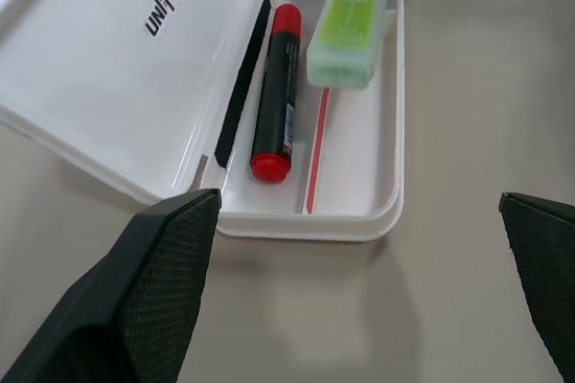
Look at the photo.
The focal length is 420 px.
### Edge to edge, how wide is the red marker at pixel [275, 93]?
I'd estimate 17 millimeters.

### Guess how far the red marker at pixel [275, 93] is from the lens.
It's roughly 211 millimeters from the lens.

